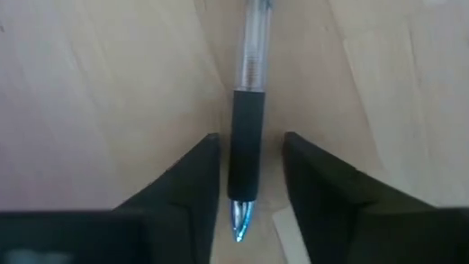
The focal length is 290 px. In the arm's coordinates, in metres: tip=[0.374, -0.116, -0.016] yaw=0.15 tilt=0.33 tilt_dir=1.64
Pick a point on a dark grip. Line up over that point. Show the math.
Dark grip: at (242, 182)
Spot straight below the gripper: (251, 149)
Offset right in the image ~ -0.004 m
Offset up in the image ~ -0.006 m
Image right, in the arm's axes = (cos(yaw), sin(yaw)) = (cos(0.15), sin(0.15)) = (0.989, 0.149)
Image up, in the arm's axes = (-sin(yaw), cos(yaw)) = (-0.149, 0.989)
Move = offset right * image right + offset up * image up = -0.004 * (0.989, 0.149) + (-0.006) * (-0.149, 0.989) = (-0.003, -0.007) m
Goal = tip + move = (0.374, -0.116) + (-0.003, -0.007) = (0.371, -0.123) m
Length of the move = sqrt((-0.003)**2 + (-0.007)**2) = 0.008 m
Lined up already (within 0.02 m)? 0.008 < 0.02, so yes
